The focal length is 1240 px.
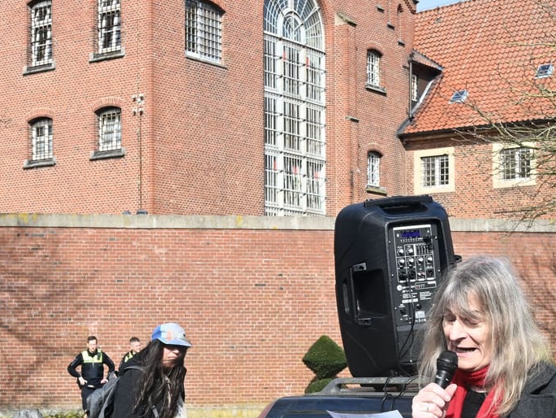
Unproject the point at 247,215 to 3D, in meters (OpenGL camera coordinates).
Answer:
(-0.67, -0.16, -27.42)

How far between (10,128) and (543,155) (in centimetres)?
1412

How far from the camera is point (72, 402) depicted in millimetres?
22859

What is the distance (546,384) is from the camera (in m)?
2.91

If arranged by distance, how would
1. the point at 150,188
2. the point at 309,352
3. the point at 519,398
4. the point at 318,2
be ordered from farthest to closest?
the point at 318,2
the point at 150,188
the point at 309,352
the point at 519,398

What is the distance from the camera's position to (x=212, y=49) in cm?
3107

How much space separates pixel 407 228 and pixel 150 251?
17.4 m

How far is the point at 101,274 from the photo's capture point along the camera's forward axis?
76.6 feet

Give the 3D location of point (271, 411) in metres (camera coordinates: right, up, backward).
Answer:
(-0.03, -0.77, -4.70)

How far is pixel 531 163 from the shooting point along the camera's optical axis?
104 ft

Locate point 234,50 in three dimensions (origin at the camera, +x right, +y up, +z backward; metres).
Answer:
(-1.09, 3.98, -31.45)

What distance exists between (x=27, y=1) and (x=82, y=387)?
13993mm

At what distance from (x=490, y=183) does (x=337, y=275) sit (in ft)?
105

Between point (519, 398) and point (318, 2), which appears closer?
point (519, 398)

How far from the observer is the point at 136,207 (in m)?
28.8

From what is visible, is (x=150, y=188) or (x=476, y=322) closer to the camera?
(x=476, y=322)

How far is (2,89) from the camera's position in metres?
32.2

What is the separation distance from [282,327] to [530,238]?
564 cm

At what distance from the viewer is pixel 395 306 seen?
6.39 meters

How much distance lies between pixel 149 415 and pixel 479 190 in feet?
103

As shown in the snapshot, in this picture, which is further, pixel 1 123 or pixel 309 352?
pixel 1 123

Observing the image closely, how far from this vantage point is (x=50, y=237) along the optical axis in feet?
76.0

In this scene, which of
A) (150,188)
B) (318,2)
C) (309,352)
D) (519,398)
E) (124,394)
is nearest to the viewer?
(519,398)
